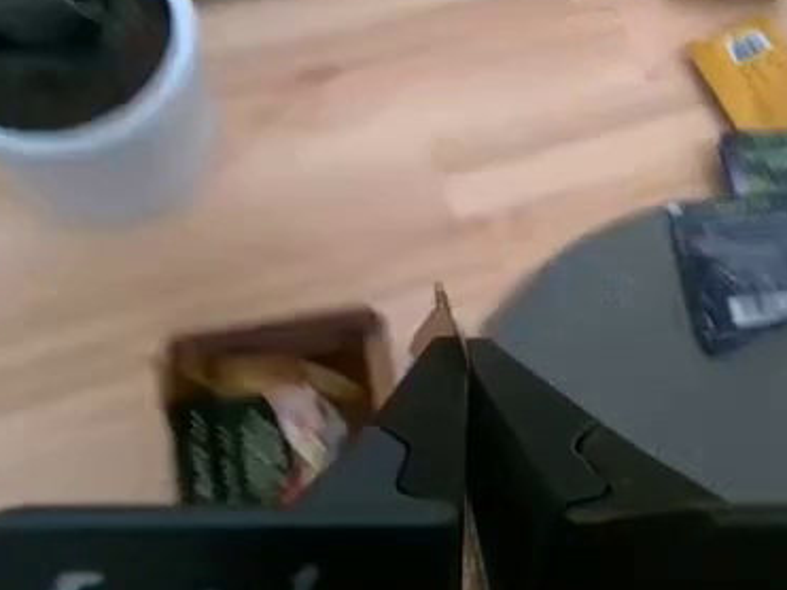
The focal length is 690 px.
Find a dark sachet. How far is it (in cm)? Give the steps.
Pixel: (739, 236)
Opposite edges: (734, 198), (757, 332)
Span in the image = √((757 − 734)² + (332 − 198)²) = 136 px
Physical span ≈ 6.5 cm
Depth = focal length × physical span / span in the image = 690 × 6.5 / 136 = 33.0 cm
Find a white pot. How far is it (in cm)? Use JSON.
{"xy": [111, 170], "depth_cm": 25.0}
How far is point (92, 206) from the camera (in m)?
0.274
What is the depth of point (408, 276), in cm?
30.8
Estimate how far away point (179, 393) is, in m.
0.222
